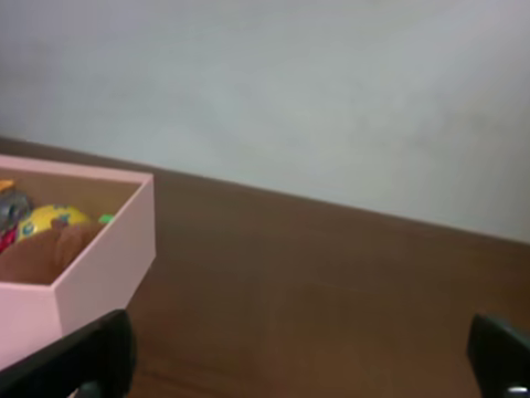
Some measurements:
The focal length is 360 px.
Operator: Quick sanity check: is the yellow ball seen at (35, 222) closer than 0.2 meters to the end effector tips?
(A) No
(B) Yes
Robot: (A) No
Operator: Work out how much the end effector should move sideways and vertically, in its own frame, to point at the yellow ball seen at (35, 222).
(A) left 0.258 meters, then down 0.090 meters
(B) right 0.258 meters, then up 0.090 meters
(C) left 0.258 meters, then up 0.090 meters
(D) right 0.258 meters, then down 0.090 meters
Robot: (A) left 0.258 meters, then down 0.090 meters
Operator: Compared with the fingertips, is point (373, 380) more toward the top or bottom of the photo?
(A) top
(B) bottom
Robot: (B) bottom
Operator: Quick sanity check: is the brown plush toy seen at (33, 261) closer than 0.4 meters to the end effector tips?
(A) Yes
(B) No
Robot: (A) Yes
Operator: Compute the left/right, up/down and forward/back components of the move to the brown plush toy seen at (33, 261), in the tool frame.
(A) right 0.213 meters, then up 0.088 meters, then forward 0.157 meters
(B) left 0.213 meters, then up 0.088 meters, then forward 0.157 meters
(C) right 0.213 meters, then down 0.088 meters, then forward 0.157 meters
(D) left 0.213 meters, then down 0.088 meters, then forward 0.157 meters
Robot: (D) left 0.213 meters, then down 0.088 meters, then forward 0.157 meters
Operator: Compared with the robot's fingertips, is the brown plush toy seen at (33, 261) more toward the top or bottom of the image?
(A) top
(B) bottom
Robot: (A) top
